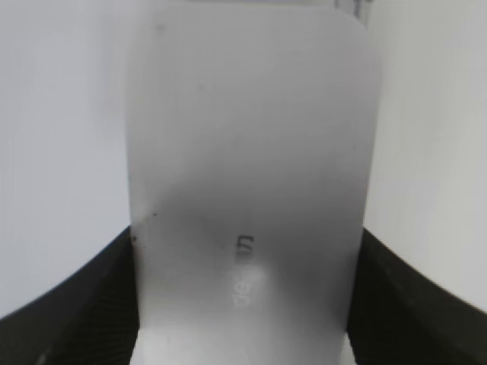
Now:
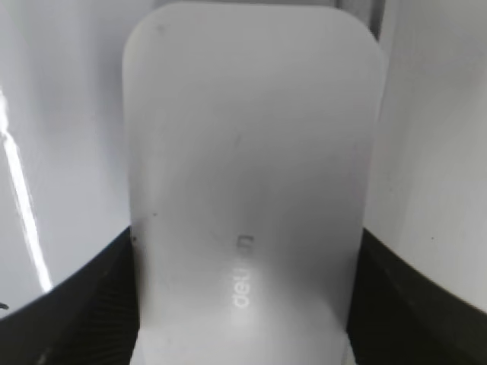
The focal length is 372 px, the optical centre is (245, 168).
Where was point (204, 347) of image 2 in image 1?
out of view
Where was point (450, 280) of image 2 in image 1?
hidden
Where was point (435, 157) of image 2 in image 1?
hidden
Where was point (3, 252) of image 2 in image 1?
hidden
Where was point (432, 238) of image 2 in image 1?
hidden
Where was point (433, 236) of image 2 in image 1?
hidden
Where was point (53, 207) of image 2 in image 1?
hidden
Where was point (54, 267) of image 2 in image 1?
hidden
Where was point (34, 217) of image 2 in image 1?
hidden
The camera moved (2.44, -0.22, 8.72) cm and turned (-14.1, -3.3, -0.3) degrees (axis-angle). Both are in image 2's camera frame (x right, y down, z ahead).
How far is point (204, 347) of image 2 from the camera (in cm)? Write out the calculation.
In image 1: out of view, so can't triangulate
Depth by eye ≈ 10.9 cm
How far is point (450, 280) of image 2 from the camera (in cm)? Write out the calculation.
In image 1: hidden, so can't triangulate
Depth by eye ≈ 16.7 cm
